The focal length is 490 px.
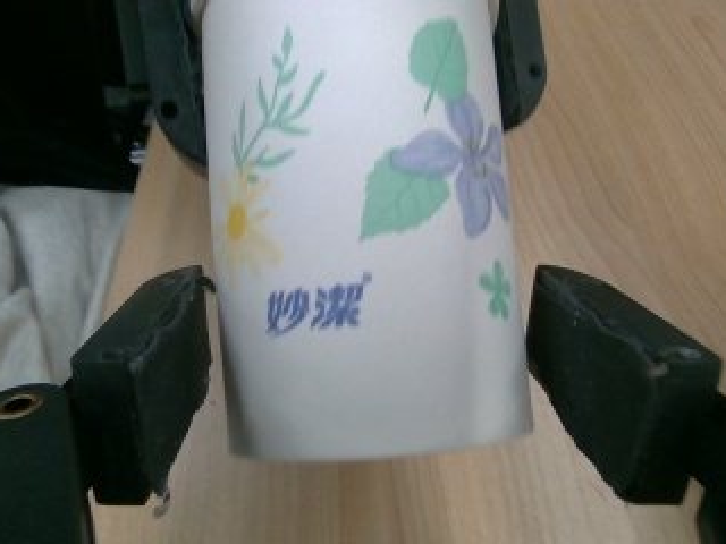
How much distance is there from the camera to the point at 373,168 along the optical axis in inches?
3.13

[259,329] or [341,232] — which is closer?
[341,232]

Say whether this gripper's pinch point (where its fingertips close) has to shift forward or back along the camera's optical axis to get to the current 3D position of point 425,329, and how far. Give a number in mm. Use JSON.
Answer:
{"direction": "back", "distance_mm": 20}

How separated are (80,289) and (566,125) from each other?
0.274 metres

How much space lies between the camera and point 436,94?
8.2 centimetres

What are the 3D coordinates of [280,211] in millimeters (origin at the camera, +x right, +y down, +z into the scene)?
(-14, -10, 81)

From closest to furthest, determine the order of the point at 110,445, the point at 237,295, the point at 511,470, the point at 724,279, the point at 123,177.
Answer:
the point at 110,445
the point at 237,295
the point at 511,470
the point at 724,279
the point at 123,177

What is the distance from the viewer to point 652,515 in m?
0.170

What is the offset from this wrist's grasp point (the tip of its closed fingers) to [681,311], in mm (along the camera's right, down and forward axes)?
(129, 10, 97)

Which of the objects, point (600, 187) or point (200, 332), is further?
point (600, 187)

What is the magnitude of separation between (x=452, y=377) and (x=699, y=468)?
0.133 ft

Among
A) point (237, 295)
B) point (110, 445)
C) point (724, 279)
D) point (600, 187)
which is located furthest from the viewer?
point (600, 187)

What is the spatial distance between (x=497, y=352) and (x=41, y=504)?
3.22 inches

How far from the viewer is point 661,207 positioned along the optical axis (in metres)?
0.239

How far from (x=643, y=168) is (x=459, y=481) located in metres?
0.178

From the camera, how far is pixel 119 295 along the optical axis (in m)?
0.241

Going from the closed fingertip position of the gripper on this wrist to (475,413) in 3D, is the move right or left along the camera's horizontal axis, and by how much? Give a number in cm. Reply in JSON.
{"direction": "right", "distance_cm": 2.2}

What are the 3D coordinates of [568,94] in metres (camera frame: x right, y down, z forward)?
(0.116, -0.101, 0.288)

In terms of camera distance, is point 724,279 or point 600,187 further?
point 600,187

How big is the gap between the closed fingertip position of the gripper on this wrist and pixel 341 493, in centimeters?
10.3

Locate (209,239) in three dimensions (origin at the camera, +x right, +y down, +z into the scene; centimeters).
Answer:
(-8.1, -1.7, 25.6)

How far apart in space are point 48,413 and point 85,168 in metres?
0.297

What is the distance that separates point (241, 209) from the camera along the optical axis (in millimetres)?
84

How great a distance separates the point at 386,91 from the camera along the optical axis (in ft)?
0.263

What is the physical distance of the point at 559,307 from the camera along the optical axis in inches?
3.54

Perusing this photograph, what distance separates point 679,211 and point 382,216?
212 mm

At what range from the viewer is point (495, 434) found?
0.335ft
